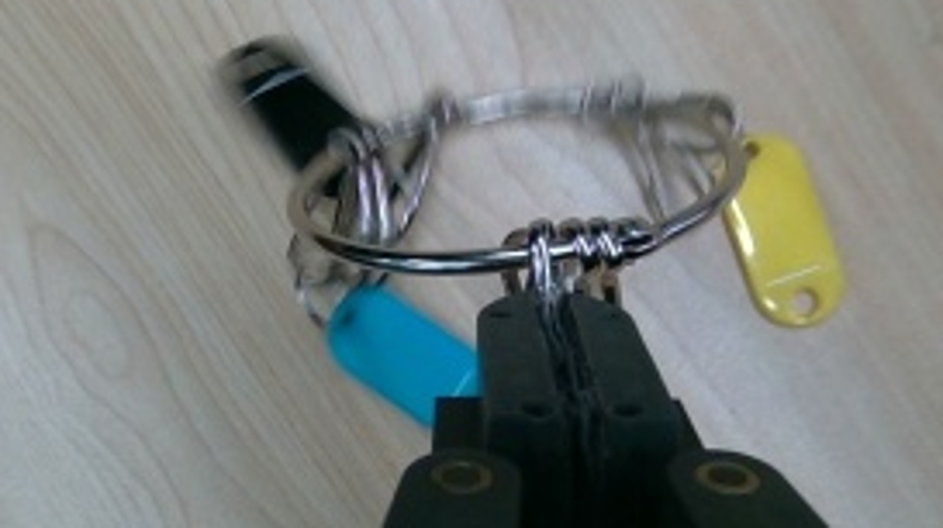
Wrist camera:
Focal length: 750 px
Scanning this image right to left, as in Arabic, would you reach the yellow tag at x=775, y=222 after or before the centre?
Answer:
before
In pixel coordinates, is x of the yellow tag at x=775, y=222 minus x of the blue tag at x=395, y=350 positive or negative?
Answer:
positive
